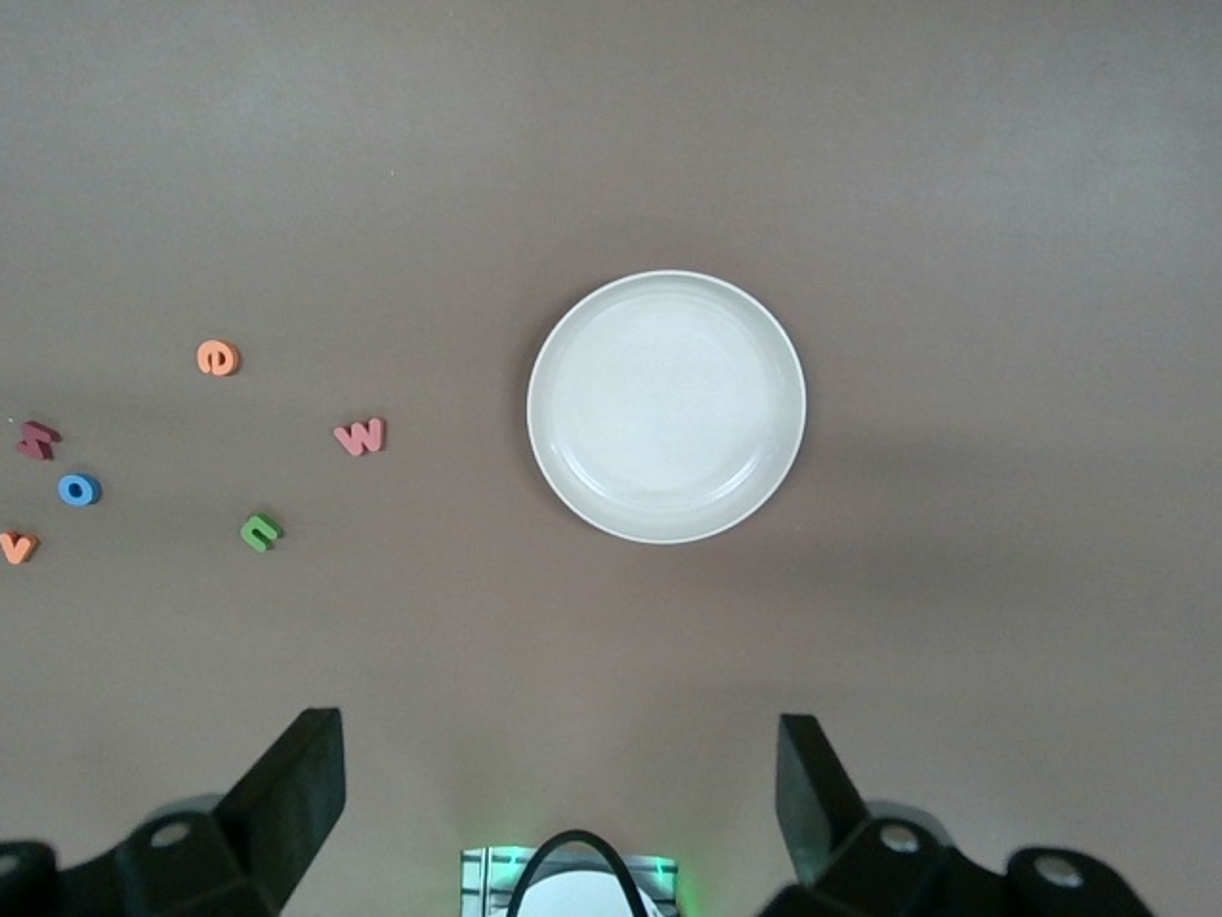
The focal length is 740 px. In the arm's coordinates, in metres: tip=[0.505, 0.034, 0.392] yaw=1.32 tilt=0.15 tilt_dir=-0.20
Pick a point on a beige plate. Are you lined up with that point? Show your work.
Beige plate: at (667, 409)
Going straight down, the gripper lands at: (591, 404)
Offset right in the image ≈ 0.056 m
Offset up in the image ≈ -0.004 m
Image right, in the arm's axes = (cos(yaw), sin(yaw)) = (cos(1.32), sin(1.32)) = (0.248, 0.969)
Image up, in the arm's axes = (-sin(yaw), cos(yaw)) = (-0.969, 0.248)
Move = offset right × image right + offset up × image up = 0.056 × (0.248, 0.969) + (-0.004) × (-0.969, 0.248) = (0.018, 0.053) m
New position = tip + move = (0.505, 0.034) + (0.018, 0.053) = (0.523, 0.087) m
Distance to move = √(0.018² + 0.053²) = 0.056 m
Lined up (within 0.02 m)? 0.056 ≥ 0.02, so no
